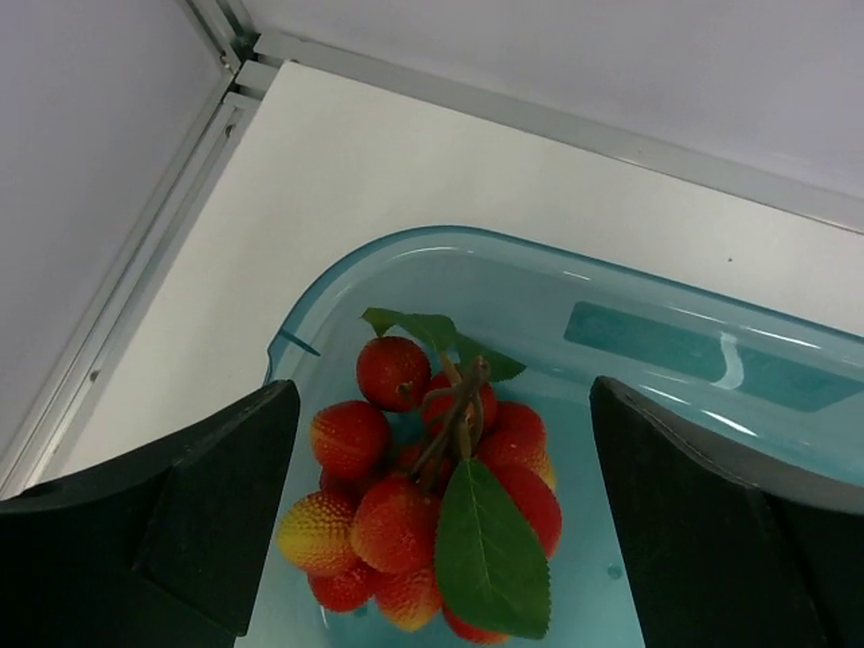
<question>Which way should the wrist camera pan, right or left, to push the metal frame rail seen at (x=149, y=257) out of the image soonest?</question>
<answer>right</answer>
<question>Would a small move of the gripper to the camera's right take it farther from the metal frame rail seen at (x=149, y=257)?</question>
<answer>yes</answer>
